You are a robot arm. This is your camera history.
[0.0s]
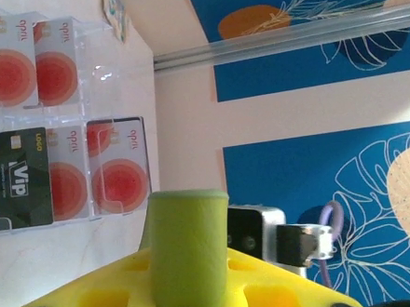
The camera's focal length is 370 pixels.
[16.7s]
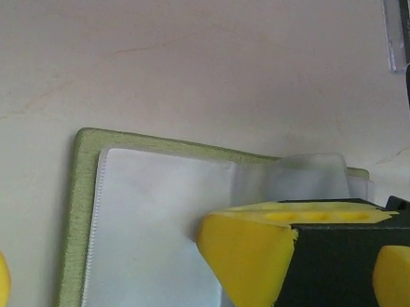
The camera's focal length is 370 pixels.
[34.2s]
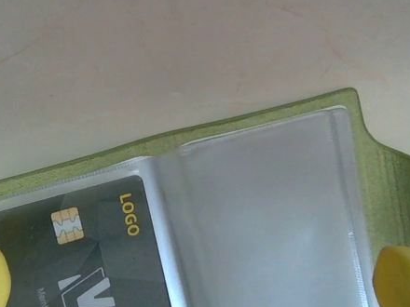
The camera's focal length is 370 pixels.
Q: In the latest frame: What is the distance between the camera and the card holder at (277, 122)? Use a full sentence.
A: From where the picture was taken, the card holder at (277, 122) is about 14.5 centimetres away.
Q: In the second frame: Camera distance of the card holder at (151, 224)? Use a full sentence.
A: From the lens, the card holder at (151, 224) is about 14.3 centimetres away.
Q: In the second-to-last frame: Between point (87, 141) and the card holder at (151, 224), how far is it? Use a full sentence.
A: The real-world distance between the card holder at (151, 224) and point (87, 141) is approximately 4.1 centimetres.
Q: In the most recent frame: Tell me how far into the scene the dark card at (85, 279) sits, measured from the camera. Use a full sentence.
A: The depth of the dark card at (85, 279) is 12.9 centimetres.
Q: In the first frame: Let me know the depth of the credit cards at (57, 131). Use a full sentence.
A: Along the camera's viewing axis, the credit cards at (57, 131) is 33.1 centimetres out.
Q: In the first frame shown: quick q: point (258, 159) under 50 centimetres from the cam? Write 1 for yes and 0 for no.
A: 0
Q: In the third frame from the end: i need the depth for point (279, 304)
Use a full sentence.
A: From where the picture was taken, point (279, 304) is about 6.9 centimetres away.
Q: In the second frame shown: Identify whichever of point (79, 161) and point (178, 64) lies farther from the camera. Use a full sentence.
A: Comparing how far point (79, 161) and point (178, 64) are from the camera, the farther is point (178, 64).
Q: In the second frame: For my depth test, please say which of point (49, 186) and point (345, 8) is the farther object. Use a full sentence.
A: Between point (345, 8) and point (49, 186), the one that lies farther from the camera is point (345, 8).
